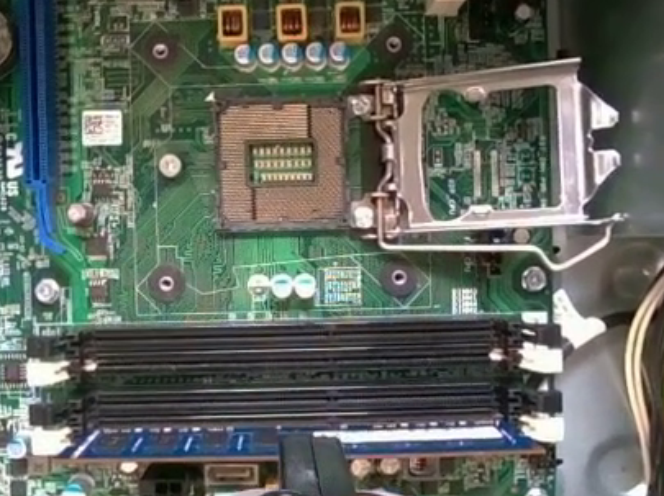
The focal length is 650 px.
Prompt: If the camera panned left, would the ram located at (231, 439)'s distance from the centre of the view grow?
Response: no

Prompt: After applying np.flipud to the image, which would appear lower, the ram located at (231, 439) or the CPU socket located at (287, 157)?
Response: the CPU socket

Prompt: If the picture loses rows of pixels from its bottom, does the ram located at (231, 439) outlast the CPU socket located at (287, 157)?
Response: no

